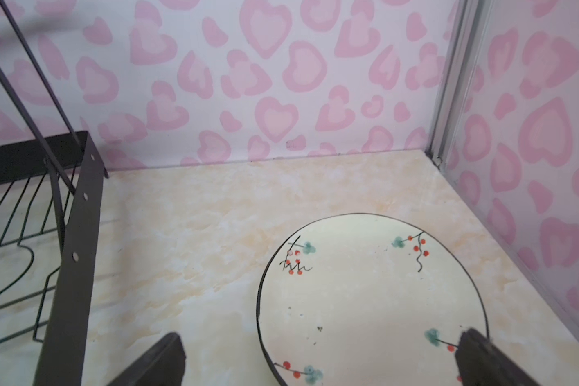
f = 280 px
The gap from the gripper tips to the cream berry plate at <370, 305> is around 187mm.
